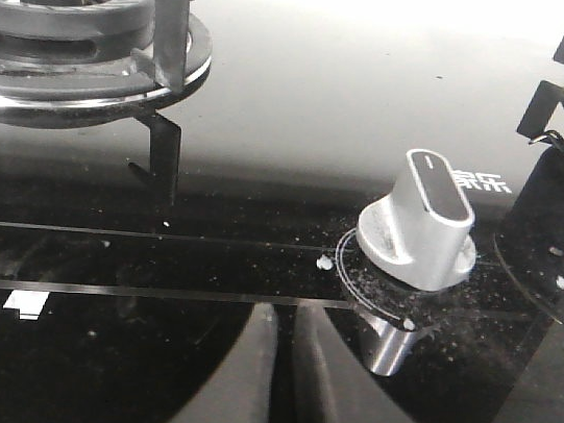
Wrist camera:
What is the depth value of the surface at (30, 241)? 7.0 in.
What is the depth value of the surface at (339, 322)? 6.8 in.
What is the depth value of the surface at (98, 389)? 5.5 in.
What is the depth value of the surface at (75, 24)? 10.3 in.
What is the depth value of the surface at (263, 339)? 3.7 in.
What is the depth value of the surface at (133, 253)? 7.1 in.
